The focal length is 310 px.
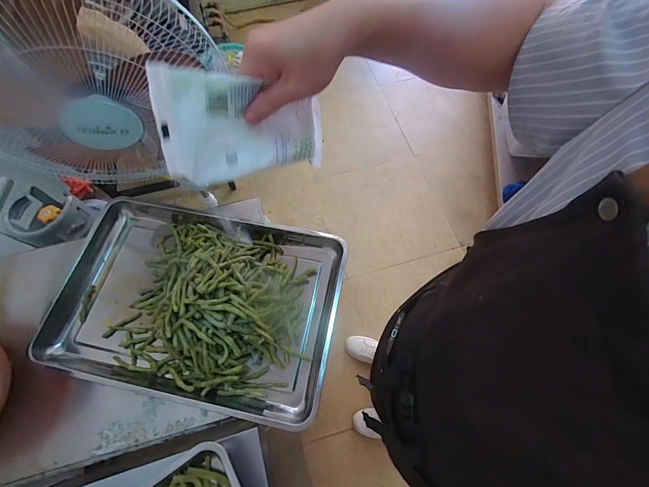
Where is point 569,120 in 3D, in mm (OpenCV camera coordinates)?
(191, -96, 241)

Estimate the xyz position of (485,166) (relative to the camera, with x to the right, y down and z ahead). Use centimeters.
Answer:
(81.6, -38.9, 156.2)

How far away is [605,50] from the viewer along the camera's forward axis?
21.3 centimetres

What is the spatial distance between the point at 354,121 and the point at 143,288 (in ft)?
4.79

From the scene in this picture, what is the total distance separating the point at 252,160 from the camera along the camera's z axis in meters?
0.34

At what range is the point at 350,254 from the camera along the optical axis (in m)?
1.44

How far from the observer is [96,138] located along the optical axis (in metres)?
0.55

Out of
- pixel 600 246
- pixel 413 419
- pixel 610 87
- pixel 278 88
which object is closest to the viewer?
pixel 600 246

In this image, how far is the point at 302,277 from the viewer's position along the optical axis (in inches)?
26.18

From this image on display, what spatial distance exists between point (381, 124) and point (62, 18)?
4.750 ft

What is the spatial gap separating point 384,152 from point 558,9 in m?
1.41

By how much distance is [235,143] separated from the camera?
31.6 cm

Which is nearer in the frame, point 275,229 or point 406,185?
point 275,229

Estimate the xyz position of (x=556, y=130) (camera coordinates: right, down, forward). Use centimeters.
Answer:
(19.4, -9.4, 25.8)

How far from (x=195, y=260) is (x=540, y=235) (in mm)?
569

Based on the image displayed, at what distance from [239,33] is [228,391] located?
7.198 feet

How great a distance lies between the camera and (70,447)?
0.53 metres

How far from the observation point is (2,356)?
57.0cm

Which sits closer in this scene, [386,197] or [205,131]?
[205,131]

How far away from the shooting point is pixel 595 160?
21.0cm

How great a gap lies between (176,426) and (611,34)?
750 millimetres

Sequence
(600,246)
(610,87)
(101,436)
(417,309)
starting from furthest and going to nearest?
(101,436)
(417,309)
(610,87)
(600,246)

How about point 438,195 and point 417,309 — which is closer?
point 417,309
